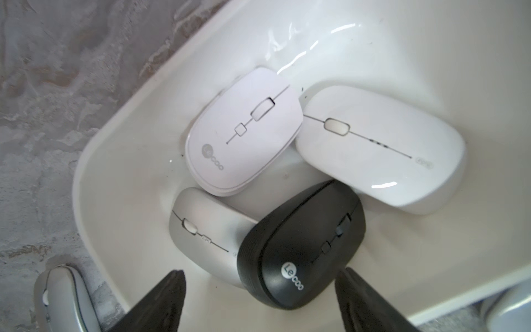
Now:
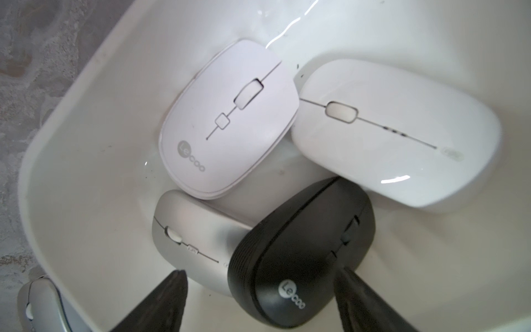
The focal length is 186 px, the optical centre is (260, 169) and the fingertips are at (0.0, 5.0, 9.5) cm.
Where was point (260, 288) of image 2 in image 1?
[266, 268]
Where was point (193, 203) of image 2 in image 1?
[209, 199]
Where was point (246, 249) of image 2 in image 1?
[254, 236]
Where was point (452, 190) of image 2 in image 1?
[426, 193]
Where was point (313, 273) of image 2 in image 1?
[311, 258]
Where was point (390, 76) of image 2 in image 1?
[377, 102]
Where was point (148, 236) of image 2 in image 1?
[165, 229]
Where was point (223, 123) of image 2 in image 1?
[241, 131]
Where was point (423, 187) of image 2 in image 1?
[403, 189]
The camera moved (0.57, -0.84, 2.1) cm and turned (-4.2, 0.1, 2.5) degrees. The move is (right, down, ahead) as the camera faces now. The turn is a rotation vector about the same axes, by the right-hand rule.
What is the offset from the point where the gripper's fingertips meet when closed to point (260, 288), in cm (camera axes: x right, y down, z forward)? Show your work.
Match in image 1: (266, 268)
Lens distortion: small
Without the rotation = (266, 268) rotated by (4.2, -0.1, -2.5) degrees = (269, 251)
Disparity in y = 251 - 288 = -37 px
Pixels from centre = 251 - 169 = 82 px
Depth = (focal length × move down - pixels from centre × move ahead) / disparity = (186 × (-0.84) - 82 × 2.1) / (-37) = (-156.24 - 172.2) / (-37) = -328.44 / (-37) = 8.9 cm
Right of the camera ≈ 0.0 cm
Down from the camera ≈ 5.3 cm
Offset = (right, down, depth) - fingertips = (0.0, 5.3, 8.9) - (0.0, 5.0, 9.5) = (0.0, 0.3, -0.6) cm
Is that point where the fingertips would close? yes
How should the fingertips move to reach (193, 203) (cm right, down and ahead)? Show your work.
Match in image 1: (209, 199)
Lens distortion: small
Without the rotation = (209, 199) rotated by (4.2, -0.1, -2.5) degrees = (210, 187)
Disparity in x = 210 - 193 = 17 px
Pixels from centre = 210 - 260 = -50 px
Depth = (focal length × move right - pixels from centre × move ahead) / disparity = (186 × 0.57 - (-50) × 2.1) / 17 = (106.02 - (-105)) / 17 = 211.02 / 17 = 12.4 cm
Right of the camera ≈ -4.5 cm
Down from the camera ≈ 2.1 cm
Offset = (right, down, depth) - fingertips = (-4.5, 2.1, 12.4) - (0.0, 5.0, 9.5) = (-4.5, -2.9, 2.9) cm
Is that point where the fingertips would close? no
